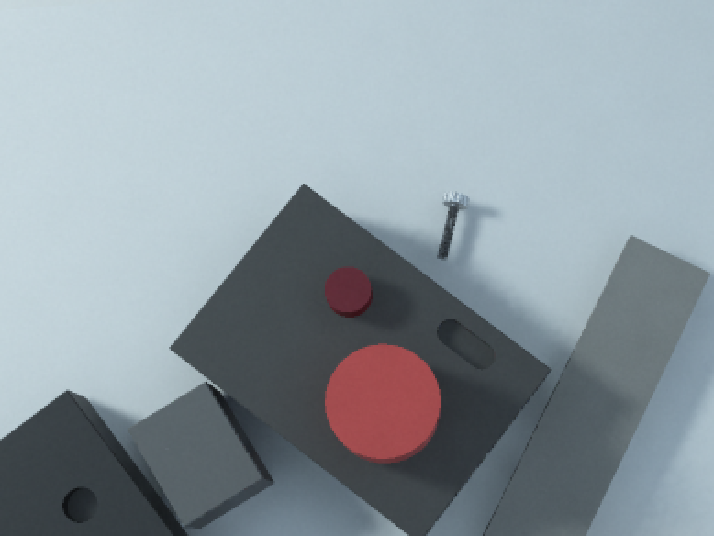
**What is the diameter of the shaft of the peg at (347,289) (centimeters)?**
1.6

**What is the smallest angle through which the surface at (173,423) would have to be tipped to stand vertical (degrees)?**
90

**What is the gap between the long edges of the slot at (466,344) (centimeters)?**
0.9

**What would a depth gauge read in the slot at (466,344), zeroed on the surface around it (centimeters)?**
0.4

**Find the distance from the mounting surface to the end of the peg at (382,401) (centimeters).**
2.1

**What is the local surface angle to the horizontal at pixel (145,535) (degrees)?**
0

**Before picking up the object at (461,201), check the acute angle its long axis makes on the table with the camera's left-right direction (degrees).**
76

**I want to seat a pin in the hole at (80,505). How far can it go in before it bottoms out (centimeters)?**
0.6

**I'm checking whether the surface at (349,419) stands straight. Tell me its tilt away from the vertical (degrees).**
90

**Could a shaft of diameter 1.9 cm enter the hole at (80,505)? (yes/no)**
No

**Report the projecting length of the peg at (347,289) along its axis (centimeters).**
0.9

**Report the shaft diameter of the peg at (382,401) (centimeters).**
3.7

